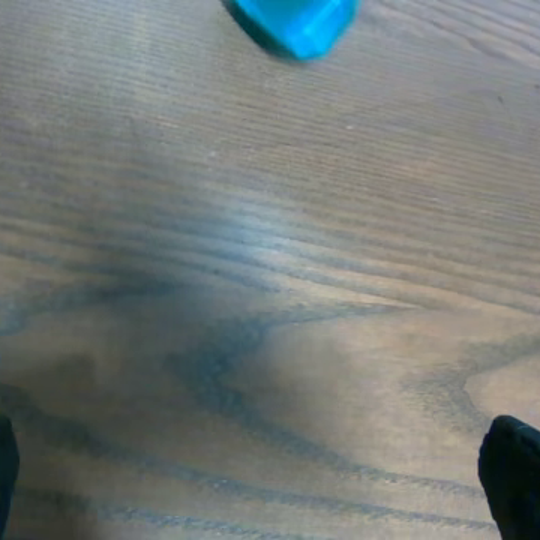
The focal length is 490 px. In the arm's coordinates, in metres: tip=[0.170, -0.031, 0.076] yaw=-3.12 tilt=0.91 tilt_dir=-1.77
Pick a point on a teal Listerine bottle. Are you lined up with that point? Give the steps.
Teal Listerine bottle: pixel (303, 24)
Where the gripper would land, going straight down: (174, 462)
Gap right in the picture ≈ 0.049 m
Gap up in the picture ≈ 0.209 m
Picture right, in the arm's axes = (cos(yaw), sin(yaw)) = (cos(-3.12), sin(-3.12)) = (-1.000, -0.022)
Picture up, in the arm's axes = (-sin(yaw), cos(yaw)) = (0.022, -1.000)
Move = gap right × picture right + gap up × picture up = 0.049 × (-1.000, -0.022) + 0.209 × (0.022, -1.000) = (-0.044, -0.210) m
Goal = tip + move = (0.170, -0.031) + (-0.044, -0.210) = (0.126, -0.241) m
Distance to move = √((-0.044)² + (-0.210)²) = 0.215 m
Lined up (within 0.02 m)? 0.215 ≥ 0.02, so no
